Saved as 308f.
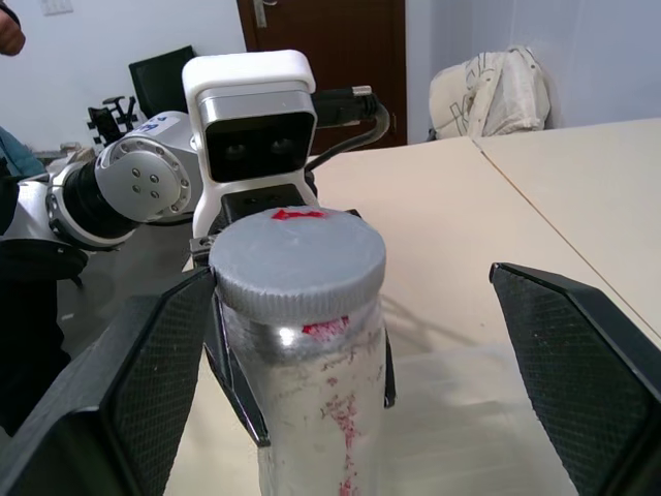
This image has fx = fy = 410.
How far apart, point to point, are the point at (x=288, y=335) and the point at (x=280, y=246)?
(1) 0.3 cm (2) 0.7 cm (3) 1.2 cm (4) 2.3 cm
4
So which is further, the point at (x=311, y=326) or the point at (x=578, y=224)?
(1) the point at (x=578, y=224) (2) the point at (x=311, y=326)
1
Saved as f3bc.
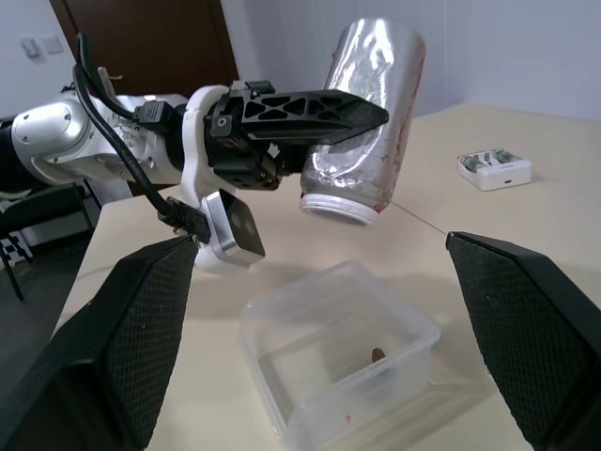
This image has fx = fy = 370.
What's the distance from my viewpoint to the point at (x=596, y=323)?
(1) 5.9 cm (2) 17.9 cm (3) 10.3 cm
1
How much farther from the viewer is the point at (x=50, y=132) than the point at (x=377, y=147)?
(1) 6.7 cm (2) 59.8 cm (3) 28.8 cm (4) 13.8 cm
1
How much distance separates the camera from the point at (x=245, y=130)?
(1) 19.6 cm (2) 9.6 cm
1
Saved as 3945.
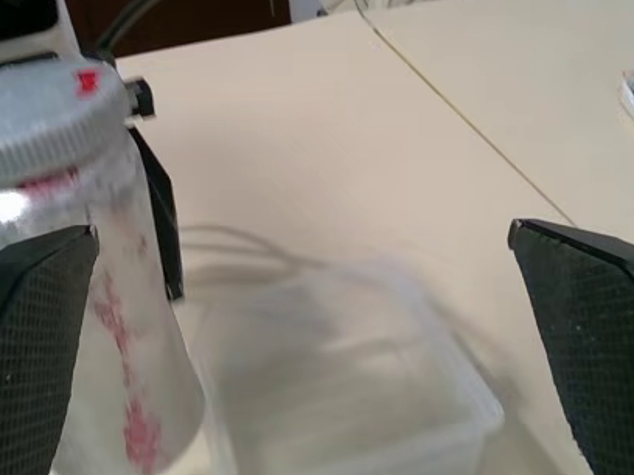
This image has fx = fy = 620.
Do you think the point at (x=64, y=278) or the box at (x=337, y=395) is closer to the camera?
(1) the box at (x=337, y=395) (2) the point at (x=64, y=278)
2
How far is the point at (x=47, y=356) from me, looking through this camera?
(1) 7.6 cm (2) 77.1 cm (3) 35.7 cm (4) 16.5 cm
1
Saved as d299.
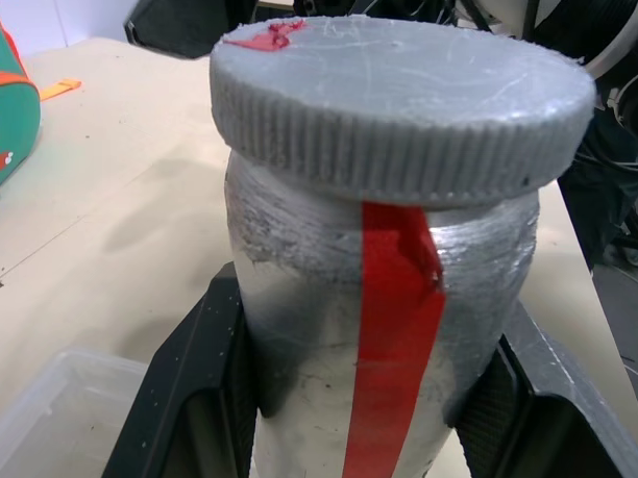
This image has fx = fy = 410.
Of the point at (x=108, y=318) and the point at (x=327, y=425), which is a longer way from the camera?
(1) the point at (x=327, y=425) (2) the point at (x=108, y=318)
2
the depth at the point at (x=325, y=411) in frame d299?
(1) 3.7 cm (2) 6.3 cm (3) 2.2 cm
2
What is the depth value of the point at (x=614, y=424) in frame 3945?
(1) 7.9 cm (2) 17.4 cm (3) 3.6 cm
1
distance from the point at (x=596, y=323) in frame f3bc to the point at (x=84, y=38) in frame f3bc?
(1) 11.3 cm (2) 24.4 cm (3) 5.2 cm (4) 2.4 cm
2
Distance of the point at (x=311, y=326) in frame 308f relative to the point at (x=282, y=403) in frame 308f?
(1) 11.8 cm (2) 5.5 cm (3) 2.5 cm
3
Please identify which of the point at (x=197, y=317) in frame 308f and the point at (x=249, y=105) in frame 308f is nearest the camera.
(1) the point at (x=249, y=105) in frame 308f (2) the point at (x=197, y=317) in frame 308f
2
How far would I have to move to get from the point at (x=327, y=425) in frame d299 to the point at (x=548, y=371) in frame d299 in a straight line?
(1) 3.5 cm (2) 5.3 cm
1
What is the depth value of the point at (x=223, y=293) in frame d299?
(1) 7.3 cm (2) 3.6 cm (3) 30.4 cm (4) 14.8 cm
1
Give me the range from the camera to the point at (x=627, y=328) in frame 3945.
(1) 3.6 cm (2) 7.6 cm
2
